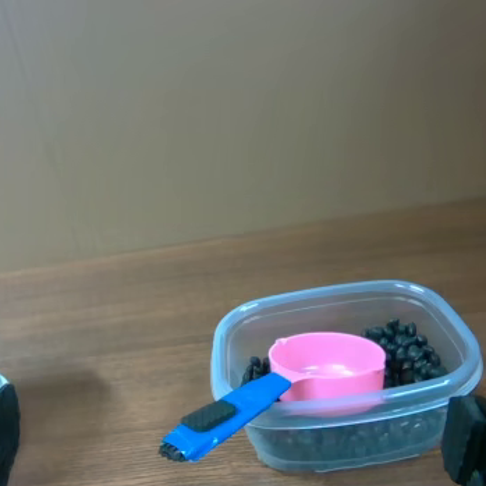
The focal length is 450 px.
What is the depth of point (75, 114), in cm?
56.2
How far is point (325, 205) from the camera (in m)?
0.627
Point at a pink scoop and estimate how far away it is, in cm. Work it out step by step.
Location: (332, 362)
Edges: (271, 369), (385, 359)
Span in the image = sqrt((385 - 271)^2 + (369 - 359)^2) = 114 px
Real span ≈ 7.4 cm
Depth = focal length * real span / span in the image = 450 * 7.4 / 114 = 29.2 cm
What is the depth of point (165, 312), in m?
0.484
